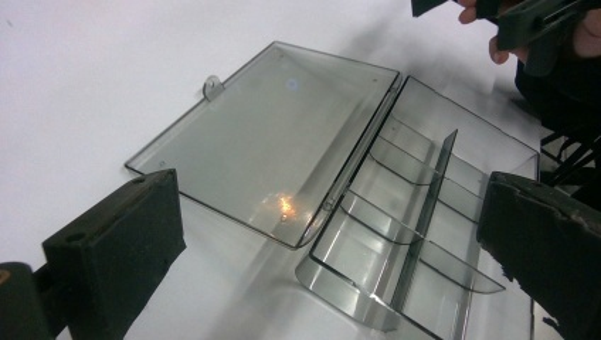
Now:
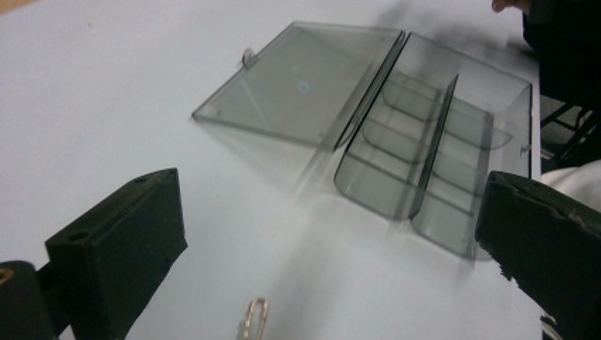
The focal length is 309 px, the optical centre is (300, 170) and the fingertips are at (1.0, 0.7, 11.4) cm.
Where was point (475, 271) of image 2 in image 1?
out of view
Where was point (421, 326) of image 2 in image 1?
out of view
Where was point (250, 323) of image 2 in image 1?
out of view
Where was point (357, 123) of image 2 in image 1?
[331, 210]
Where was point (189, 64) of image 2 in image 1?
[134, 90]
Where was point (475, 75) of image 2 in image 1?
[476, 133]
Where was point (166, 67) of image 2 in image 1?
[103, 92]
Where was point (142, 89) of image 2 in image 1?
[65, 122]
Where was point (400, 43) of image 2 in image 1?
[396, 89]
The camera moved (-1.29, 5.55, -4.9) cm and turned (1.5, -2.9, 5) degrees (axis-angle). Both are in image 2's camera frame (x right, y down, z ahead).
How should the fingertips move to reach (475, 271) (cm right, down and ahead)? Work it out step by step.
Match in image 1: out of view, so can't triangulate
Depth by eye ≈ 21.3 cm
Right of the camera = (x − centre x) × depth ÷ focal length = (475 − 300) × 21.3 ÷ 309 = 12.1 cm
Down from the camera = (y − centre y) × depth ÷ focal length = (271 − 170) × 21.3 ÷ 309 = 7.0 cm
Offset = (right, down, depth) − fingertips = (12.1, 7.0, 21.3) − (1.0, 0.7, 11.4) = (11.1, 6.3, 9.9) cm
Is that point where the fingertips would close? no
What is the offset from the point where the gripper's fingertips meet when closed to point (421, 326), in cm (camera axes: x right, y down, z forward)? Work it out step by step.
Match in image 1: out of view, so can't triangulate
Depth by eye ≈ 18.6 cm
Right of the camera ≈ 7.4 cm
Down from the camera ≈ 9.5 cm
Offset = (right, down, depth) − fingertips = (7.4, 9.5, 18.6) − (1.0, 0.7, 11.4) = (6.4, 8.8, 7.2) cm
Is that point where the fingertips would close? no
